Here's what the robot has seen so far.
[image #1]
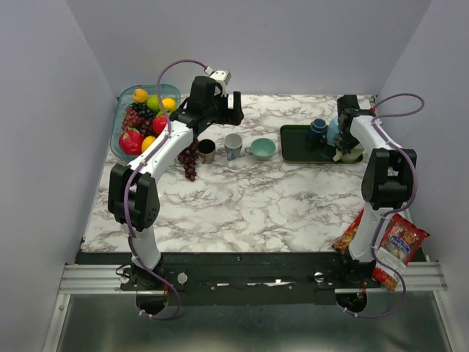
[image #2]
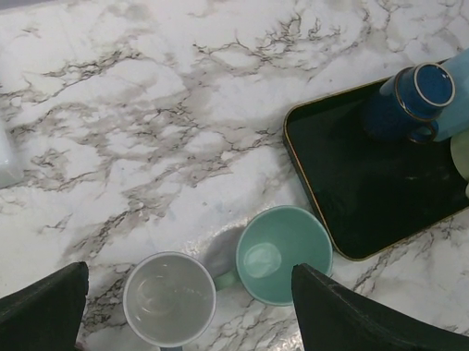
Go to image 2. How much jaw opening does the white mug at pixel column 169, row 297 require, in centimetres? 6.6 cm.
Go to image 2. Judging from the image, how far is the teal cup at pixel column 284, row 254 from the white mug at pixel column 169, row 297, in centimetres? 12.8 cm.
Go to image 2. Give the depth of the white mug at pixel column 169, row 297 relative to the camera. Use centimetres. 32.9 cm.
